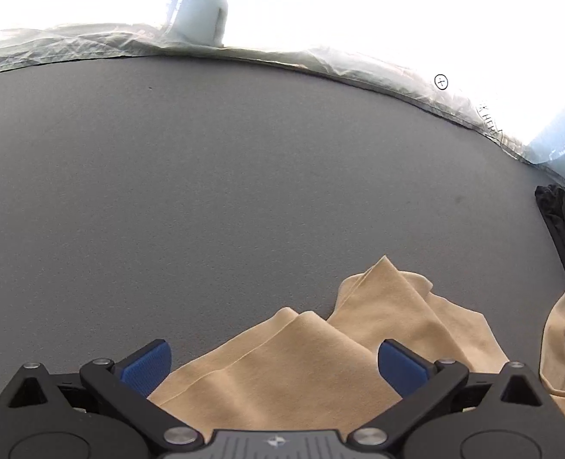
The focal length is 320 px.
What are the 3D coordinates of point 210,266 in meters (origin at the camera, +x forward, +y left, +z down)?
(0.254, 0.058, 0.029)

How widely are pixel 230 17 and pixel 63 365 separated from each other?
423mm

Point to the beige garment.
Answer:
(301, 366)

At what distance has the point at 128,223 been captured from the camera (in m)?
0.253

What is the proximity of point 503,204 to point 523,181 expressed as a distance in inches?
5.84

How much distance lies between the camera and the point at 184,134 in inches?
12.43

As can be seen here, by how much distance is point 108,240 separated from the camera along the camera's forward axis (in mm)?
241

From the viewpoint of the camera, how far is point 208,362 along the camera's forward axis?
0.212 metres

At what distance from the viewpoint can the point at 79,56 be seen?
34.2 cm

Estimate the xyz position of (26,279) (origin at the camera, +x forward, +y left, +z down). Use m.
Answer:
(0.204, 0.213, 0.034)

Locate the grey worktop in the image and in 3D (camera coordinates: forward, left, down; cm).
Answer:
[189, 190], at (28.4, 8.4, -3.7)

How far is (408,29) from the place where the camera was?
36.7 cm

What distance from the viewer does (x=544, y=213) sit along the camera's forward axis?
458 mm

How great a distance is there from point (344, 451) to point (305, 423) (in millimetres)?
170

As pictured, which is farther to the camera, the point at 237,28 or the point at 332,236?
the point at 237,28

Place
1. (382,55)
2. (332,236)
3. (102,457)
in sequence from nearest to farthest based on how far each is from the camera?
(102,457), (332,236), (382,55)

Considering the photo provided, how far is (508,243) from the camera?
385 millimetres

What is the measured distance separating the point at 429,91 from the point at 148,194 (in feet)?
1.511

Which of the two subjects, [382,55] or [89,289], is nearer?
[89,289]
